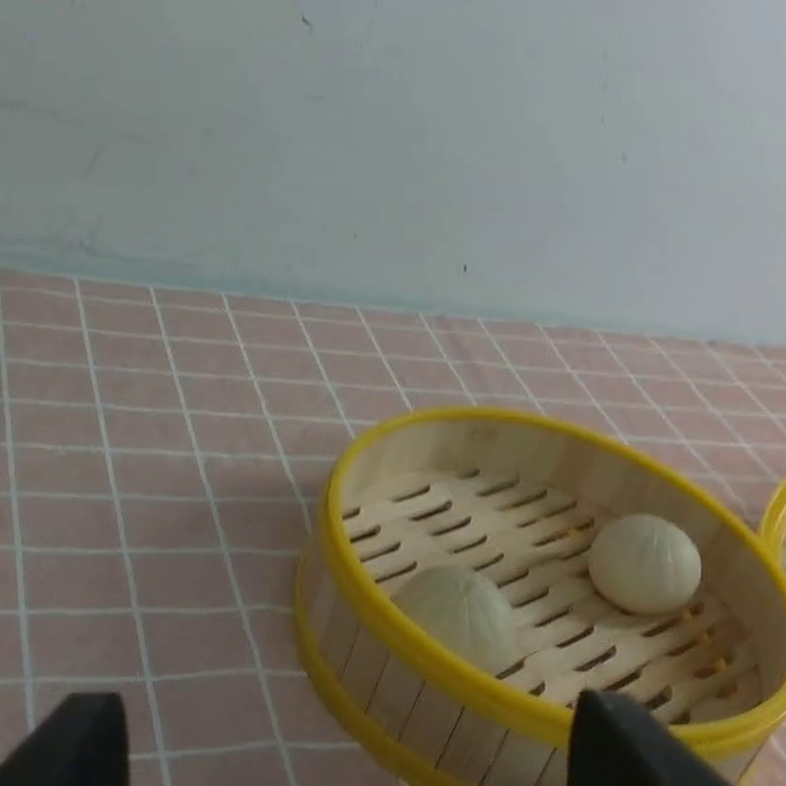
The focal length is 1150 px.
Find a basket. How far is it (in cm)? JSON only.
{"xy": [485, 487], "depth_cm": 60.5}
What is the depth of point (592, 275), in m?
0.882
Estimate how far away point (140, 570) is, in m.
0.526
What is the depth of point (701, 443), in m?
0.776
